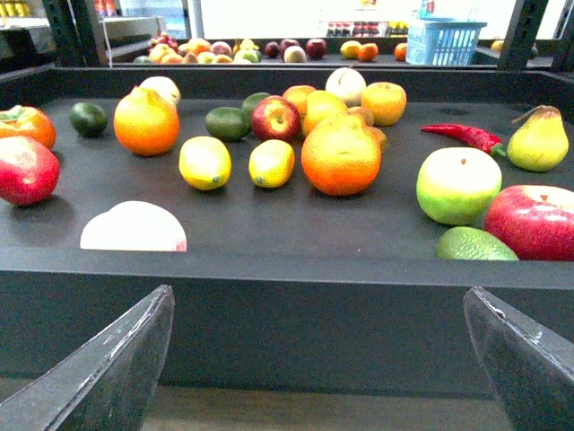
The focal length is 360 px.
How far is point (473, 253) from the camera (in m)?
0.254
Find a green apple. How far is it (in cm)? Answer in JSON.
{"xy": [457, 184], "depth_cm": 34.0}
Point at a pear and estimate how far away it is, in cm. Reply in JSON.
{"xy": [538, 139], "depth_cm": 47.6}
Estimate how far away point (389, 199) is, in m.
0.424
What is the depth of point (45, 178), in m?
0.404
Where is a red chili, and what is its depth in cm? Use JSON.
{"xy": [461, 134], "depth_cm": 60.3}
